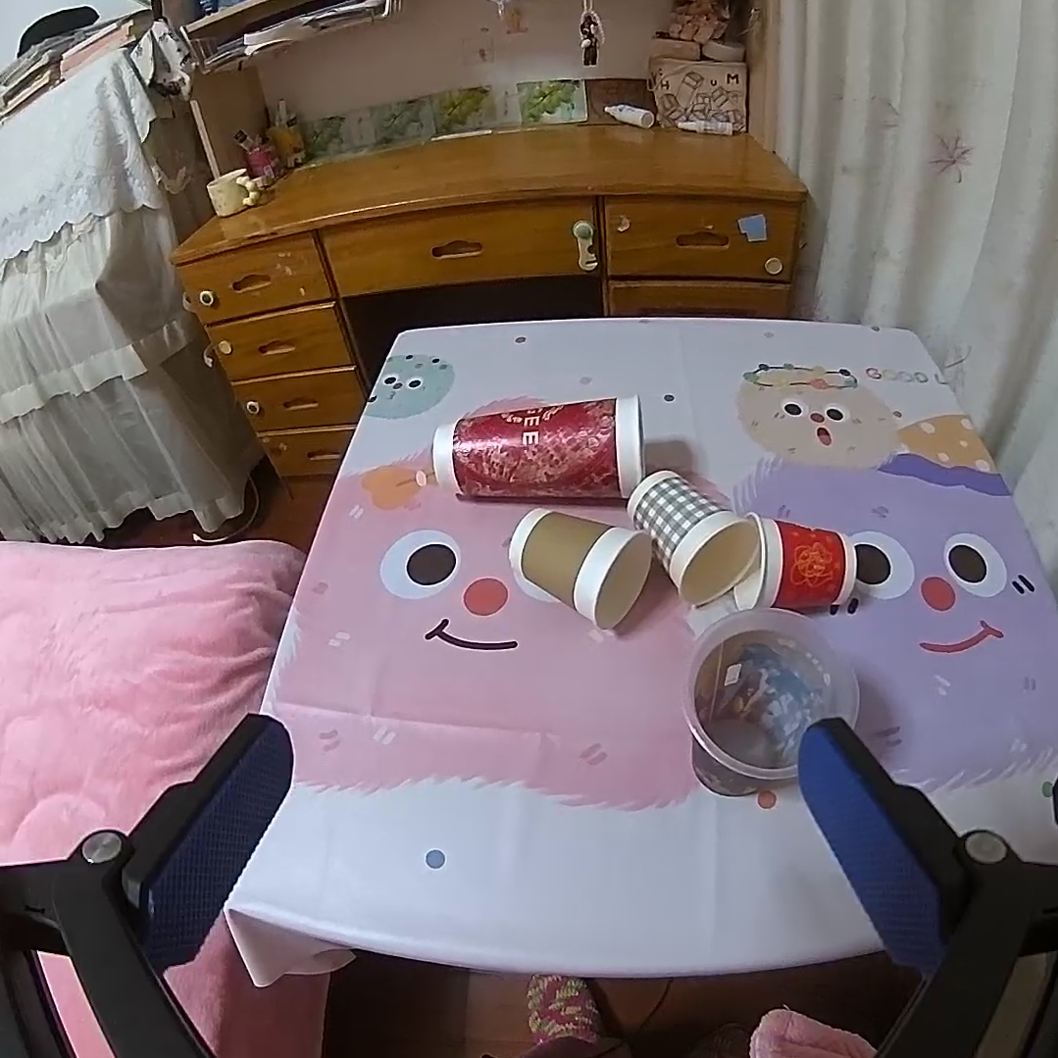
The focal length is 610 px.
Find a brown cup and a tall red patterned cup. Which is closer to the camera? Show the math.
Brown cup: at (579, 566), depth ≈ 41.6 cm
Tall red patterned cup: at (539, 451), depth ≈ 48.3 cm
Compare the depths: 41.6 < 48.3
Closer to the camera: brown cup
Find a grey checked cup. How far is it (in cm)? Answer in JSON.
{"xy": [691, 534], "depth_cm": 41.6}
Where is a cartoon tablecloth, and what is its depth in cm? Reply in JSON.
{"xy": [466, 780], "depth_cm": 38.7}
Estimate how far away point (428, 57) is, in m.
1.109
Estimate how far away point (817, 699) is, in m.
0.311
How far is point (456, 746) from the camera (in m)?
0.403
